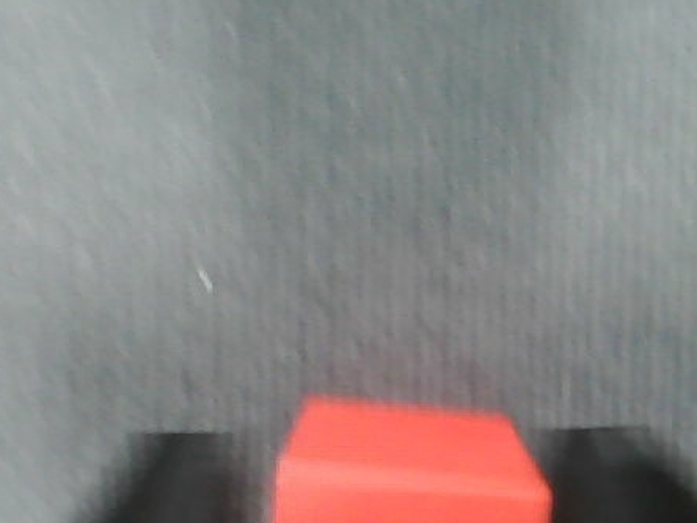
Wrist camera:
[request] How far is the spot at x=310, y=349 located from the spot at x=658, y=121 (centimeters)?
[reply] Approximately 7.1 centimeters.
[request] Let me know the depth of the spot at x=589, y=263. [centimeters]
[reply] Approximately 13.2 centimeters.
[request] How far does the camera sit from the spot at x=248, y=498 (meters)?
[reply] Approximately 0.134 meters.
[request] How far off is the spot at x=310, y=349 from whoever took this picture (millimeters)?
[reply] Approximately 134 millimeters.
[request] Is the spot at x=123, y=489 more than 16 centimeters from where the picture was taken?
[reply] No.
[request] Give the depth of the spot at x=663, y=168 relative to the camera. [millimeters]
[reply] Approximately 131 millimeters.
